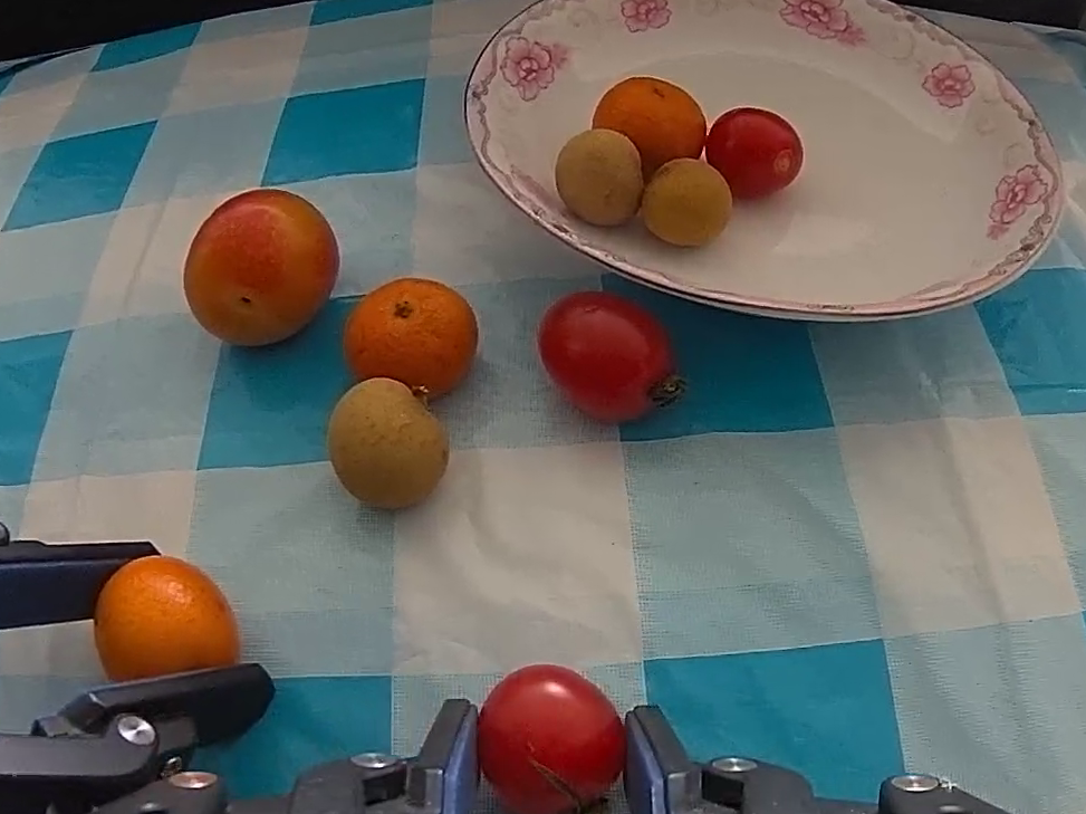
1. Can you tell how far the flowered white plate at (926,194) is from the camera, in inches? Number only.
9.1
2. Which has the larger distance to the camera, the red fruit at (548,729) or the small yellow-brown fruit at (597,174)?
small yellow-brown fruit
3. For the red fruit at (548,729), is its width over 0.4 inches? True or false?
True
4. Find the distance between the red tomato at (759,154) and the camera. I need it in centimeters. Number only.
21.7
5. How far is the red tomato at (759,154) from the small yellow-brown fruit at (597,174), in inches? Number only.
2.0
